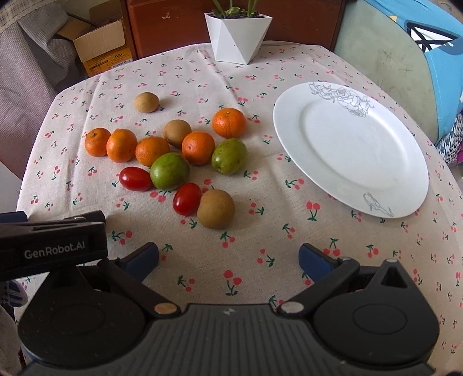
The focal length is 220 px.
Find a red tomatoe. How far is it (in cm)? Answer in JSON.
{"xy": [187, 199], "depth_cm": 15.7}
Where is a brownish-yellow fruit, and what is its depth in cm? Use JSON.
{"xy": [216, 210], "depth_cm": 14.6}
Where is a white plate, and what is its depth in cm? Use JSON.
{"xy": [344, 140], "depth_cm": 20.6}
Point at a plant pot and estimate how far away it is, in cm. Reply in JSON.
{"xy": [237, 39], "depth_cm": 25.9}
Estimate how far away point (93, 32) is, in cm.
30.4
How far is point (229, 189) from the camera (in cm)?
17.9
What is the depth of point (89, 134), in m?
0.180
